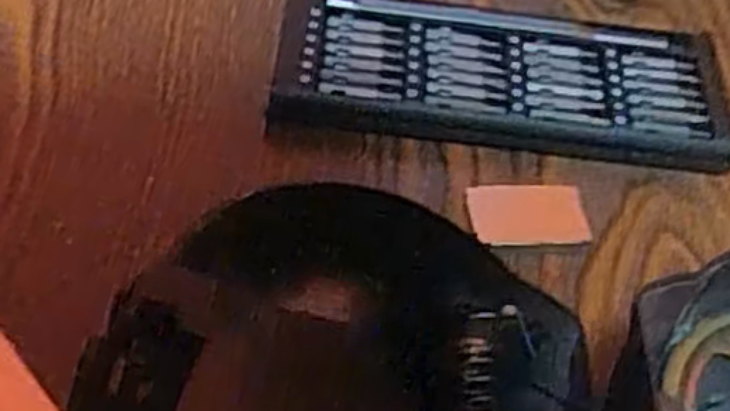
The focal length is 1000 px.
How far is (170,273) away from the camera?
0.797 feet

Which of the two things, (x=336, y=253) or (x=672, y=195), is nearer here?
(x=336, y=253)

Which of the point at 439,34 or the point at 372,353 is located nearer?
the point at 372,353

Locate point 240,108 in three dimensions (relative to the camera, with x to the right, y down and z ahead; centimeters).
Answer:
(-4.1, -3.2, 33.1)

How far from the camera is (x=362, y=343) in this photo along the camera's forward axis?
0.241 m

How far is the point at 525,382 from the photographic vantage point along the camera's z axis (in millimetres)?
230

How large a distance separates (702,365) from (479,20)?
151mm

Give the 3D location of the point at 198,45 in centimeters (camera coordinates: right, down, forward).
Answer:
(-5.8, -5.6, 35.1)

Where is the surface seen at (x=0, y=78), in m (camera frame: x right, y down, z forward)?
(-0.122, -0.042, 0.341)

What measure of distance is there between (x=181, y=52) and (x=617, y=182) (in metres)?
0.155

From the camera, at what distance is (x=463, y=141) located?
322mm

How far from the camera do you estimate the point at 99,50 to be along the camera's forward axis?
35.3 centimetres

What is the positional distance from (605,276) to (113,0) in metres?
0.198

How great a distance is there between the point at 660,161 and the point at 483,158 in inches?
2.24

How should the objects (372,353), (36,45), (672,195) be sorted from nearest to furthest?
1. (372,353)
2. (672,195)
3. (36,45)

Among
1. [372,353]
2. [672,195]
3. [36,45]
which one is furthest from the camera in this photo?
[36,45]

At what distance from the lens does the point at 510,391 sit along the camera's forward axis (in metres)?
0.231

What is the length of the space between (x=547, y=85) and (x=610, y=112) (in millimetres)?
23

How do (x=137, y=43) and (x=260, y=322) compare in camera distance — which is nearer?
(x=260, y=322)

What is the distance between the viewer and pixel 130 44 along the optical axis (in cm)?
35.4

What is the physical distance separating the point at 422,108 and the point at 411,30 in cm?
3.4

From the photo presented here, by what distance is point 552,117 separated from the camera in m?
0.319

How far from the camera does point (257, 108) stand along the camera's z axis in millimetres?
330
